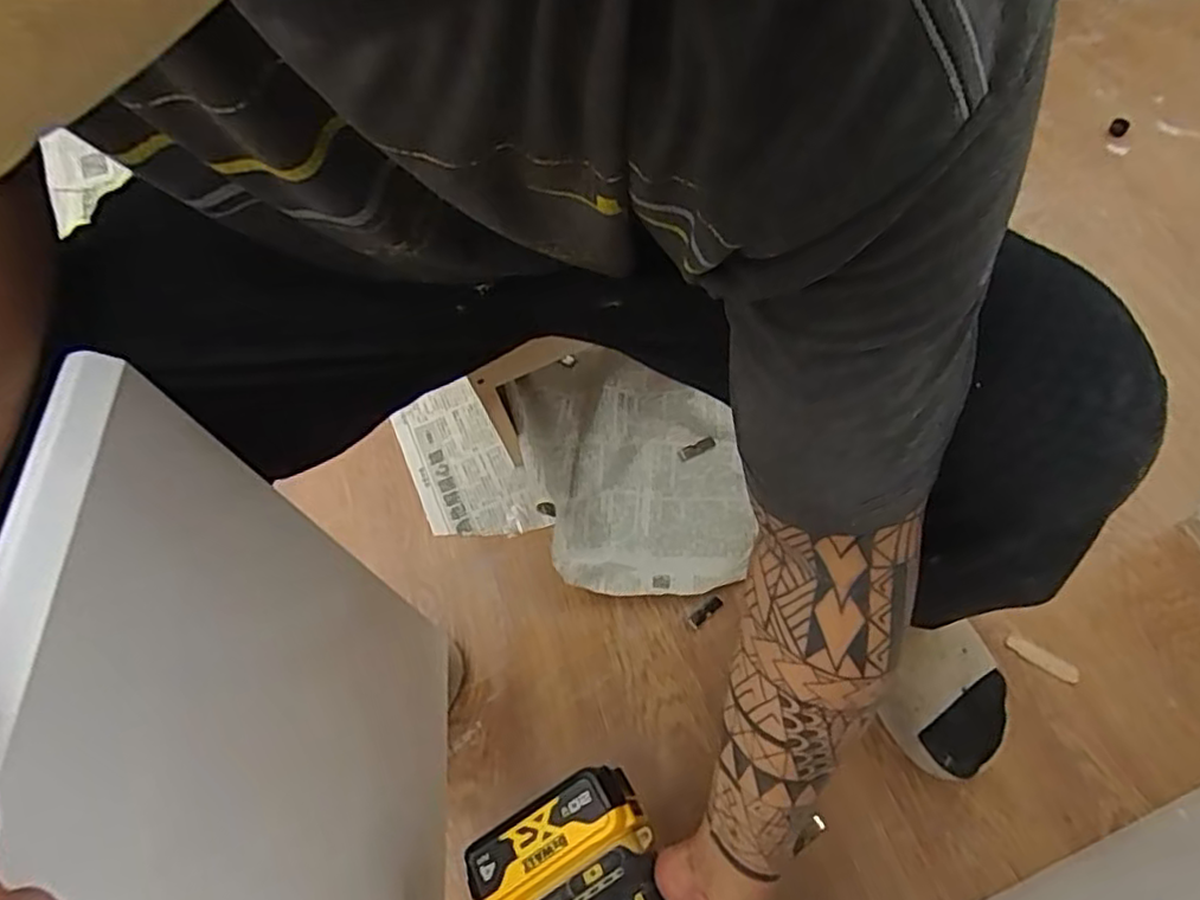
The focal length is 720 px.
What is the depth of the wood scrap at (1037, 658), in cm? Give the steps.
Opposite edges: (1005, 638), (1079, 680)
Actual size ≈ 8.7 cm
Size in the image = √((1079 − 1005)² + (680 − 638)²) = 85 px
Depth = focal length × actual size ÷ size in the image = 720 × 8.7 ÷ 85 = 73.7 cm
